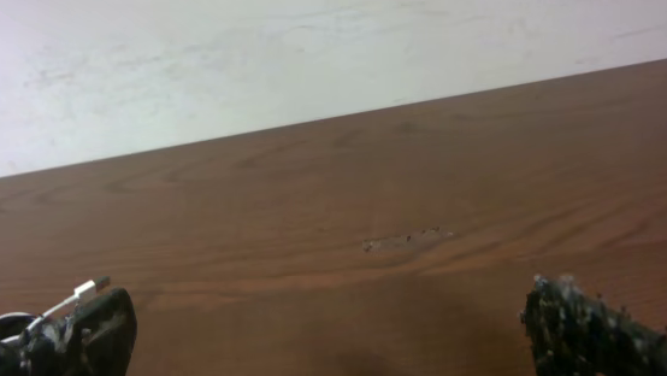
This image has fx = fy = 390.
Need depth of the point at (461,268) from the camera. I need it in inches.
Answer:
12.5 inches
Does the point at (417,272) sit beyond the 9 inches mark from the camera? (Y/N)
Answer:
Y
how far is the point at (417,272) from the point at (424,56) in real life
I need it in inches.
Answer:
14.1 inches
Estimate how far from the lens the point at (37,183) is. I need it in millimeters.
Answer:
595 millimeters
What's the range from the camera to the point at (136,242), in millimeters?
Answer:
419 millimeters
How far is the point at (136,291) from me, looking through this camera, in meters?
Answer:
0.358 meters
